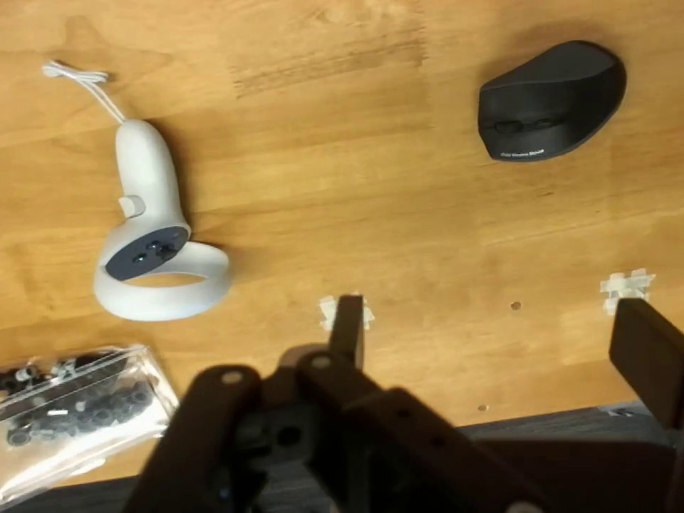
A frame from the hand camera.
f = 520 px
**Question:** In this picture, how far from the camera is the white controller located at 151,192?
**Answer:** ~15 in

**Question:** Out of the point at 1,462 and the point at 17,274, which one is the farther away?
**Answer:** the point at 1,462

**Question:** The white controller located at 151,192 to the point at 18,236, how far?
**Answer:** ~6 in

